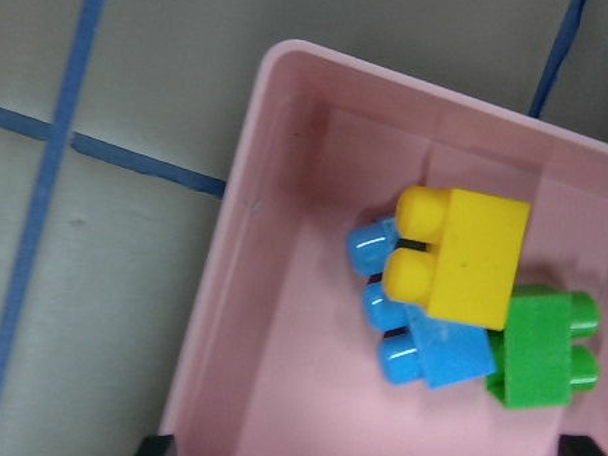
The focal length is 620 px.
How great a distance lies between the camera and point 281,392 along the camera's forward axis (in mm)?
358

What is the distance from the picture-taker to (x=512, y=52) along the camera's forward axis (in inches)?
13.40

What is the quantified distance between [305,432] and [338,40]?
22.2 cm

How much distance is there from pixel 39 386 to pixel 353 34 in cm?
26.1

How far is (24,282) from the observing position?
34.4 cm

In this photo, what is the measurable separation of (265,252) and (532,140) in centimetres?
15.3

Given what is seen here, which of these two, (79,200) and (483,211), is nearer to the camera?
(483,211)

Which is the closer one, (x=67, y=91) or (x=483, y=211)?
(x=483, y=211)

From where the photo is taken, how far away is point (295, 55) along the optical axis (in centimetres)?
23.8

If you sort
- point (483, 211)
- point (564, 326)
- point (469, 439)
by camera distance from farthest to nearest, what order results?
1. point (469, 439)
2. point (564, 326)
3. point (483, 211)

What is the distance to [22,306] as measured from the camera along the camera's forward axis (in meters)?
0.346

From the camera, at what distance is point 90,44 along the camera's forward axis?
328mm

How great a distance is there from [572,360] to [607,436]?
76 millimetres

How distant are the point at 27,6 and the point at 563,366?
33.8cm

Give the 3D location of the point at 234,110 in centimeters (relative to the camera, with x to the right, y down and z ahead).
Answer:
(-3.8, -6.3, 33.6)

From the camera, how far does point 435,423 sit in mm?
366

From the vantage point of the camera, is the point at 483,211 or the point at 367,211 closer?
the point at 483,211

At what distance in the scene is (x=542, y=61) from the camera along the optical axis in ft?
1.121

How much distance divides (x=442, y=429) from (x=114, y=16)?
0.967 feet

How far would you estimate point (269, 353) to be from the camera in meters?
0.354

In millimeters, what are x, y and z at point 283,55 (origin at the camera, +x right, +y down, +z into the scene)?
(-8, -65, 234)

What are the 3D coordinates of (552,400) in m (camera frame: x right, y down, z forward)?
(0.133, 0.093, 0.331)

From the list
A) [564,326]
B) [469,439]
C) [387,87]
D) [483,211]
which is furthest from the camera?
[469,439]
